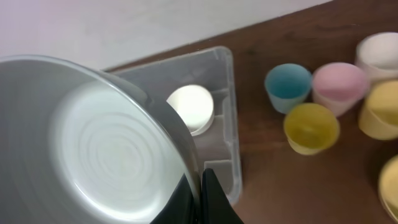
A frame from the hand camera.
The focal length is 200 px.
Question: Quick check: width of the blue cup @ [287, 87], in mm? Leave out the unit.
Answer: 79

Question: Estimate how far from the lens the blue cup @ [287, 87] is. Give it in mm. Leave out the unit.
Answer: 384

